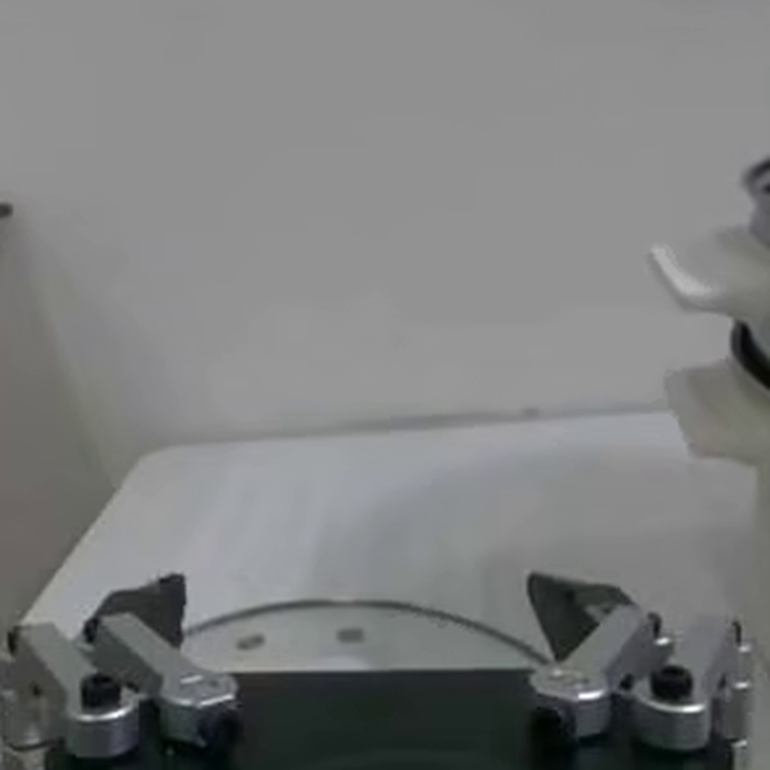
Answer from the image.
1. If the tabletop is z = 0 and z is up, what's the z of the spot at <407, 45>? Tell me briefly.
Its height is 29.3 centimeters.
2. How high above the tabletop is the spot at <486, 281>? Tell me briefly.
Its height is 11.3 centimeters.
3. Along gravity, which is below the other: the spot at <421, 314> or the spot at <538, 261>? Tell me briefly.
The spot at <421, 314> is lower.
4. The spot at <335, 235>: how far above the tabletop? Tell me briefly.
It's 16.1 centimeters up.
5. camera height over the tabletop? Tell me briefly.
It's 28.0 centimeters up.
